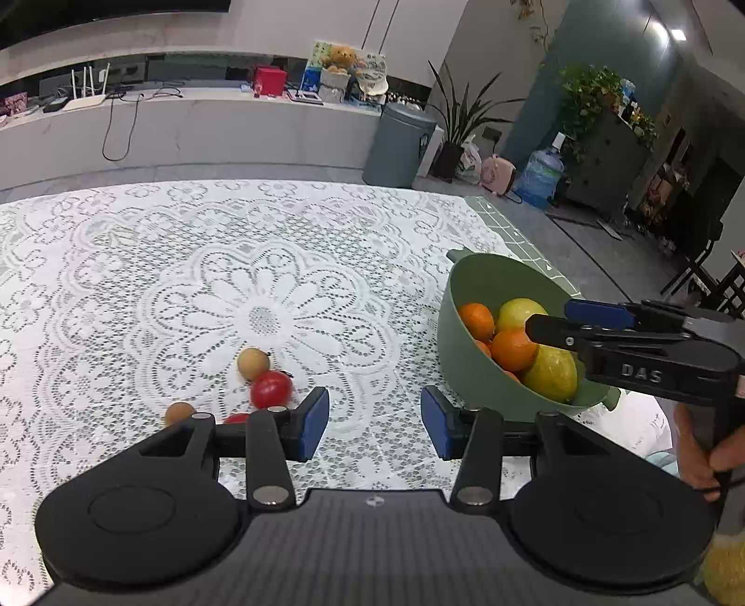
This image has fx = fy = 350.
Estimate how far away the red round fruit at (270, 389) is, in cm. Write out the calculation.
Real size ≈ 3.1 cm
Edges: (250, 389), (292, 389)
Size in pixels = 292 − 250 = 42 px
Depth = focal length × real size / size in pixels = 350 × 3.1 / 42 = 25.8 cm
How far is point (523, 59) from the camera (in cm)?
167.7
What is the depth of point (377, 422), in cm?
27.6
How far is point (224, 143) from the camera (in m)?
1.287
